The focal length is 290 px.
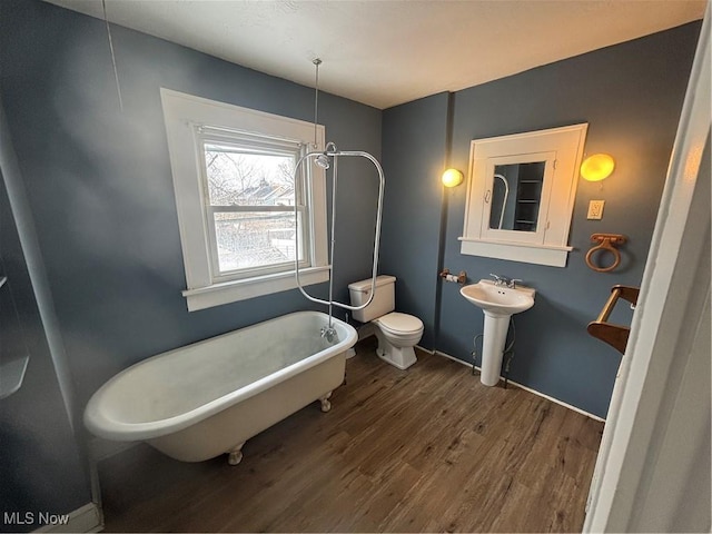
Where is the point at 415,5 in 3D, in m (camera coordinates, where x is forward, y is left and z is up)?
(1.35, -0.28, 1.23)

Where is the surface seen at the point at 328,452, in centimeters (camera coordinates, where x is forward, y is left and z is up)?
(174, 16, -112)

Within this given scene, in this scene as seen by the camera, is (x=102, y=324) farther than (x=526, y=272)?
No

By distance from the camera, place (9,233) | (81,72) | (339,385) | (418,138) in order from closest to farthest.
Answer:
(9,233), (81,72), (339,385), (418,138)

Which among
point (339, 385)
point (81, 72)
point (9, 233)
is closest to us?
point (9, 233)

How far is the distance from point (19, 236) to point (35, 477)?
0.97 metres

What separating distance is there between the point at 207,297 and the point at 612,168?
8.92 ft

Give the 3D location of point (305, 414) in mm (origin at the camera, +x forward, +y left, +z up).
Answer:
(2043, 359, -1046)

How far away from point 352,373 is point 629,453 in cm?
232

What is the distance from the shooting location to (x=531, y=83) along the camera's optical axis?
2014 millimetres

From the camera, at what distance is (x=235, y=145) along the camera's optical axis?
80.4 inches

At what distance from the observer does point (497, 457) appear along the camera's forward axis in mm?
1715

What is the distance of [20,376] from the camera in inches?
42.0

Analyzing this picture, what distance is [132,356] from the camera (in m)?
1.74

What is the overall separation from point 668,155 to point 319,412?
2.62m

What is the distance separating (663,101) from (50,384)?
330 cm

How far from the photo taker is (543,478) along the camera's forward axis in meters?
1.58

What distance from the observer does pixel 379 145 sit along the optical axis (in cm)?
291

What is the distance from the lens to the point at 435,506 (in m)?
1.44

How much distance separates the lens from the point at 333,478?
5.17ft

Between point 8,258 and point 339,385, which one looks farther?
point 339,385

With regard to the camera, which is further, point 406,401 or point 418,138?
point 418,138

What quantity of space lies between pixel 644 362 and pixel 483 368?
2.24 metres
